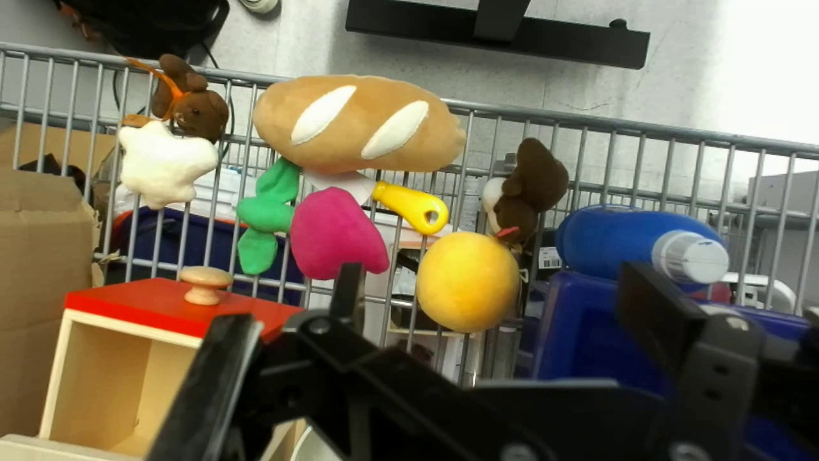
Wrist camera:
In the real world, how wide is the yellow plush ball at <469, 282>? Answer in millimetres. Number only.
66
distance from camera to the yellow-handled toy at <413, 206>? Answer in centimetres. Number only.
32.7
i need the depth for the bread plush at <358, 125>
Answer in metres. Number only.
0.287
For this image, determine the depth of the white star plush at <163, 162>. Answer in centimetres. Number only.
32.4
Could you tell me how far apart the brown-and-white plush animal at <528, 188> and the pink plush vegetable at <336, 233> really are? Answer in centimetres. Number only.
12.6
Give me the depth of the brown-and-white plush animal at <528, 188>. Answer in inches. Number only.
11.7
